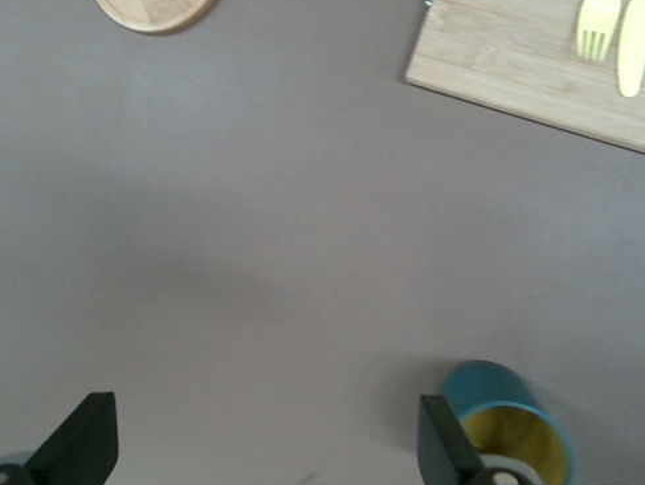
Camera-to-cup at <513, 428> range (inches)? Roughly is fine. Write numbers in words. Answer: Seventeen inches
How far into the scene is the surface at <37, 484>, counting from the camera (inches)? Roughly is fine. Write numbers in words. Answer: Four inches
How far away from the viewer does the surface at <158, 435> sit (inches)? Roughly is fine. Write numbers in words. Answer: Nineteen inches
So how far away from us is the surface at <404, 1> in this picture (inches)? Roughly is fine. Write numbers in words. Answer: Seventeen inches
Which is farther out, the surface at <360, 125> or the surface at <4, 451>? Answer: The surface at <4, 451>
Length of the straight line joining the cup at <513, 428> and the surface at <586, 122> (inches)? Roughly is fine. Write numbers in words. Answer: Ten inches
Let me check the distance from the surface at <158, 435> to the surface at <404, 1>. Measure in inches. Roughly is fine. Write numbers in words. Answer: Eighteen inches
